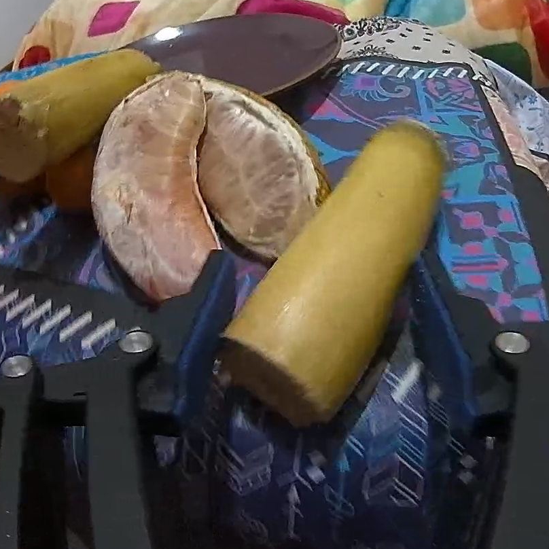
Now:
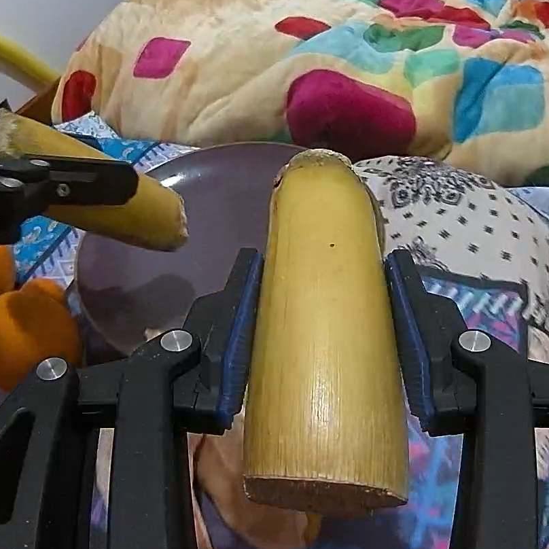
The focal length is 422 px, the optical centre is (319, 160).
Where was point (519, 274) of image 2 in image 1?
[460, 60]
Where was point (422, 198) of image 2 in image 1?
[366, 32]
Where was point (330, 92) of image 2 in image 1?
[273, 4]
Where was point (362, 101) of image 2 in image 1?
[302, 10]
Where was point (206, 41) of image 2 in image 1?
out of view
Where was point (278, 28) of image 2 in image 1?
out of view
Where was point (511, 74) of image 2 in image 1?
out of view
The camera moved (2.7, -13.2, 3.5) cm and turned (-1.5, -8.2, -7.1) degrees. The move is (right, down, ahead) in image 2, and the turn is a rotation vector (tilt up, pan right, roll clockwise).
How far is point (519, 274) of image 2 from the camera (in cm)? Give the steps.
Match in image 1: (460, 60)
Lens distortion: too large to triangulate
Depth ≈ 22.7 cm
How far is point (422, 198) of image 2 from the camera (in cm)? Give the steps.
Match in image 1: (366, 32)
Lens distortion: small
Without the rotation = (366, 32) rotated by (1.5, 8.2, 7.1) degrees = (446, 27)
Disparity in y = 27 - 198 = -171 px
Pixels from centre = 27 - 160 = -133 px
Depth = (focal length · move down - pixels from centre · move ahead) / disparity = (422 · (-13.2) - (-133) · 3.5) / (-171) = (-5570.4 - (-465.5)) / (-171) = -5104.9 / (-171) = 29.9 cm
